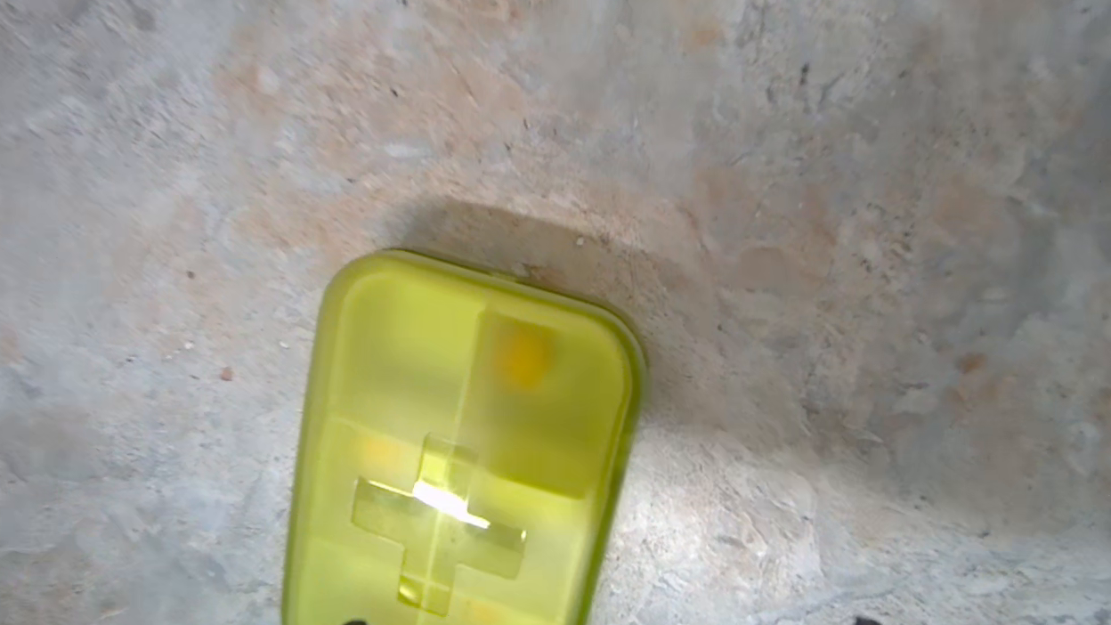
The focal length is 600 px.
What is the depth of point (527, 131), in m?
0.14
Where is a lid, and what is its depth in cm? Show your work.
Position in the image: (476, 378)
Edges: (299, 459), (603, 535)
Span in the image = sqrt((603 - 299)^2 + (535 - 459)^2) = 313 px
Physical span ≈ 7.1 cm
Distance = focal length * physical span / span in the image = 600 * 7.1 / 313 = 13.6 cm
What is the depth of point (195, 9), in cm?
14.4
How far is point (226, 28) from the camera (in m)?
0.14
